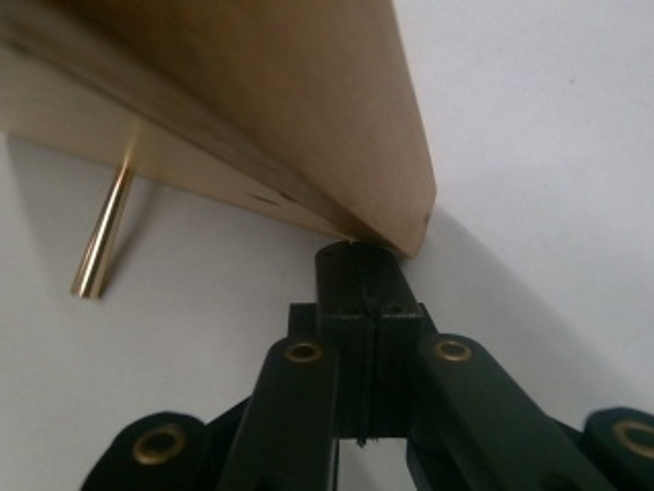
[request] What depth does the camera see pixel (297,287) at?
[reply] 5.0 inches.
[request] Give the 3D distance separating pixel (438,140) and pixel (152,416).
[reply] 4.7 inches.
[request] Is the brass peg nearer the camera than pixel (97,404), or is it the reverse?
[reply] Pixel (97,404).
